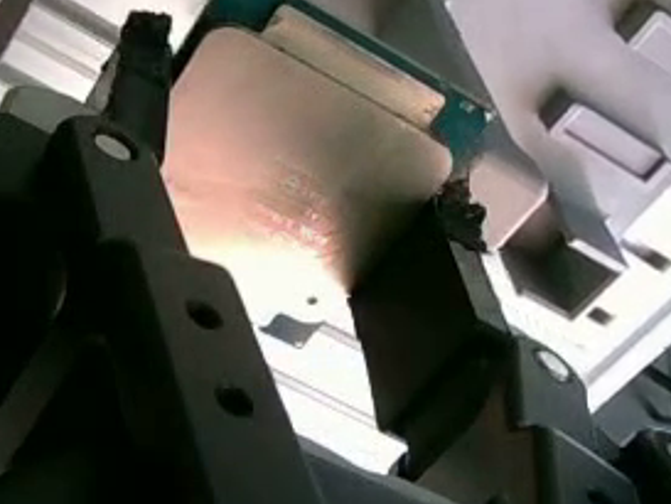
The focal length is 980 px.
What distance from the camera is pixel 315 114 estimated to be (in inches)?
5.39

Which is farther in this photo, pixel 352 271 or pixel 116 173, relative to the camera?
pixel 352 271

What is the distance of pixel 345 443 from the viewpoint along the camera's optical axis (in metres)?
0.55

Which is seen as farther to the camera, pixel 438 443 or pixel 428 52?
pixel 428 52

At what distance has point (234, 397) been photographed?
0.262ft

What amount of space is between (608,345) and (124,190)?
0.46 meters

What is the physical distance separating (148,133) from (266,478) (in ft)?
0.19

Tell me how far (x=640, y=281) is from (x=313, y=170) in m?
0.39

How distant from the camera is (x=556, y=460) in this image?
9.9cm

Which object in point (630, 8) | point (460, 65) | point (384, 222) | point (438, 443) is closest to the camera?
point (438, 443)

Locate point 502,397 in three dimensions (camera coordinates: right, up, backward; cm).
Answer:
(1.9, -1.7, -11.6)

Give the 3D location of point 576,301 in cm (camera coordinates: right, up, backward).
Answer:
(10.5, -2.2, -45.0)

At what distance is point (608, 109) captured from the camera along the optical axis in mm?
432

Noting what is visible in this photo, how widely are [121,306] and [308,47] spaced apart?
60 millimetres

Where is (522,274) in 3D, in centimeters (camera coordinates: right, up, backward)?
(8.3, -1.0, -45.6)

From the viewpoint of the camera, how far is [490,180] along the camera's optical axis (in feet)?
0.92

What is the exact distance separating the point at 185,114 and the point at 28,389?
53 millimetres

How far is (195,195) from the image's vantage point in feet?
0.47

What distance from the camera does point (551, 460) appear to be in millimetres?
99

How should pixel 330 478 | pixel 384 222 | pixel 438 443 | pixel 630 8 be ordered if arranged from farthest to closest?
pixel 630 8 → pixel 384 222 → pixel 438 443 → pixel 330 478

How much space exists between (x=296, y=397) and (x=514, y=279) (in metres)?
0.14

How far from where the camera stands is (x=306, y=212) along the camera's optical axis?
0.482 ft

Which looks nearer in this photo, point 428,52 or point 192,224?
point 192,224
